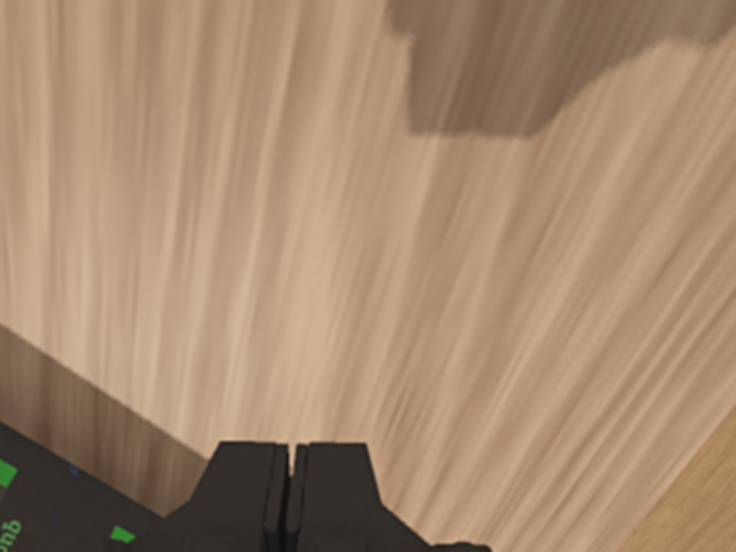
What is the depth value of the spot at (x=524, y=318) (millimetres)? About 142 millimetres.
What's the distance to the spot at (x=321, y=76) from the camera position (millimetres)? The depth is 115 millimetres.
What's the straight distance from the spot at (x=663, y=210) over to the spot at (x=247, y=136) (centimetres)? They're about 8.2 centimetres apart.
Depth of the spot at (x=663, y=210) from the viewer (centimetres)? Roughly 12.8 centimetres.
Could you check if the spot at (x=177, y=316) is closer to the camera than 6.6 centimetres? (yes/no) No
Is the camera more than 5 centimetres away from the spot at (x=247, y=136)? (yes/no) Yes
